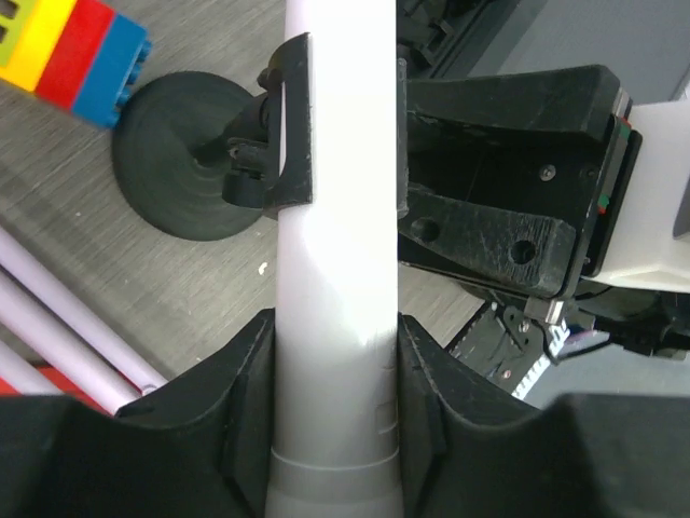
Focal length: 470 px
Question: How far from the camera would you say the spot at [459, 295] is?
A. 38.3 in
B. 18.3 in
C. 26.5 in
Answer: B

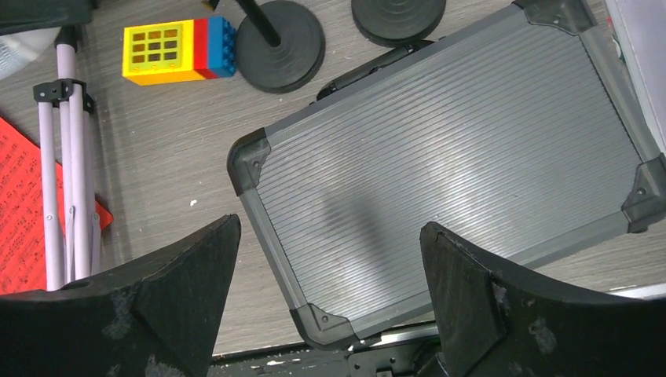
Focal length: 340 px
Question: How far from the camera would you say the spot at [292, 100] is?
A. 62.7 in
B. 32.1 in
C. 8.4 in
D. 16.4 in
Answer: D

